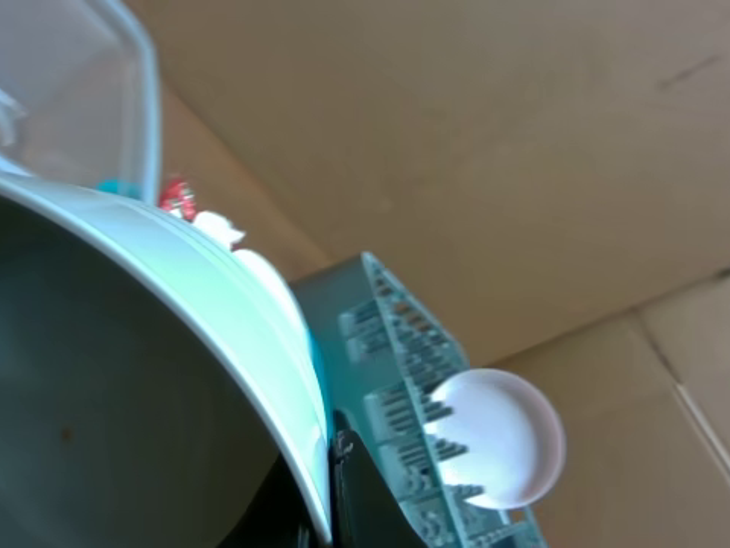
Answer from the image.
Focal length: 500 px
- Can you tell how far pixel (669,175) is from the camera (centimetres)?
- ~85.8 centimetres
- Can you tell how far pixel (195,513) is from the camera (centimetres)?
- ~12.1 centimetres
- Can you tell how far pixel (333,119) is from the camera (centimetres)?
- ~63.0 centimetres
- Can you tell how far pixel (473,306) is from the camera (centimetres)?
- ~103.0 centimetres
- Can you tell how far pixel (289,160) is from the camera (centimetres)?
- ~66.0 centimetres
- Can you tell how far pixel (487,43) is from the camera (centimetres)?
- ~60.2 centimetres
